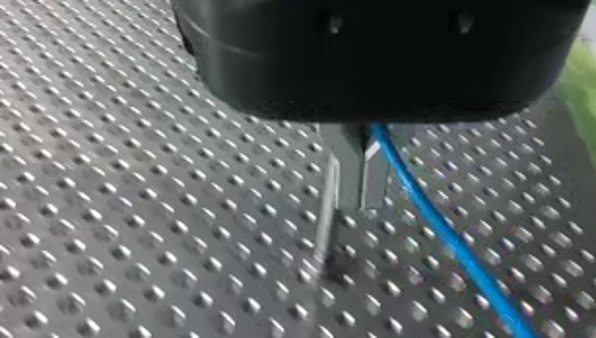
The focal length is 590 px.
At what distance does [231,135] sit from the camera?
0.34 m

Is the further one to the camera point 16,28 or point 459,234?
point 16,28

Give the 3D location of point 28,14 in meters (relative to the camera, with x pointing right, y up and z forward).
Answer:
(-0.196, 0.112, 0.437)

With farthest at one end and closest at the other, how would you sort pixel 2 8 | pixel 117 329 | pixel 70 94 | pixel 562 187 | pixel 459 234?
pixel 2 8
pixel 70 94
pixel 562 187
pixel 459 234
pixel 117 329

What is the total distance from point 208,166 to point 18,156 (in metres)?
0.10

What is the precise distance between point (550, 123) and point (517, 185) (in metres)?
0.08

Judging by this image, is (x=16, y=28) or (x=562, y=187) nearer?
(x=562, y=187)

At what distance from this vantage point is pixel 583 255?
0.967 ft

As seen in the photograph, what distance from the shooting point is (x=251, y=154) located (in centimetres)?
33.0

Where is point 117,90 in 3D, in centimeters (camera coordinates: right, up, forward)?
(-11.1, 4.9, 36.8)

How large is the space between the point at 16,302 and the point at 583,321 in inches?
9.43

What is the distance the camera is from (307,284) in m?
0.26

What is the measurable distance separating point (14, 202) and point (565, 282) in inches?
10.34

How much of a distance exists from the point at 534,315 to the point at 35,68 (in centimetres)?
32.2

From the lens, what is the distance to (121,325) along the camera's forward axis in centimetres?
23.4

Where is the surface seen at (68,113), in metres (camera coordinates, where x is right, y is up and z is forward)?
(-0.132, 0.032, 0.347)

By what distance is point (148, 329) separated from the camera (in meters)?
0.23

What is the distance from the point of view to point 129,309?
0.794ft

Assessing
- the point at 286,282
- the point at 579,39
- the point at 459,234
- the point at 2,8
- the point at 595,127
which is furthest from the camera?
the point at 579,39

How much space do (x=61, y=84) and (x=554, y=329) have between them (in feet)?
1.00

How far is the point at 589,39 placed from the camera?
518 mm

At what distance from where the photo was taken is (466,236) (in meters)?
0.30

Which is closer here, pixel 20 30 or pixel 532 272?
pixel 532 272
